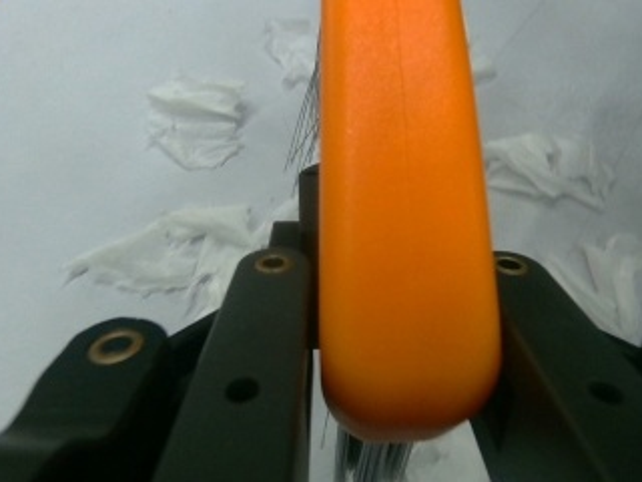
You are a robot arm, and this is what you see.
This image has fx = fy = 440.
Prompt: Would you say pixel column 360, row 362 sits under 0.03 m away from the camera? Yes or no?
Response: No.

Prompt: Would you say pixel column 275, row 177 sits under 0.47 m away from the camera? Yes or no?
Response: Yes.

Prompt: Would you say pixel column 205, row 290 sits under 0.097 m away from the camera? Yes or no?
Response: No.

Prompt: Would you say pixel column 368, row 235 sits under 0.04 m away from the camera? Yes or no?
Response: No.

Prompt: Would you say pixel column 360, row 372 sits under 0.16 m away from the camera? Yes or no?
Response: Yes.

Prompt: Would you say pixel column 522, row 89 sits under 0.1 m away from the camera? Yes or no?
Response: No.

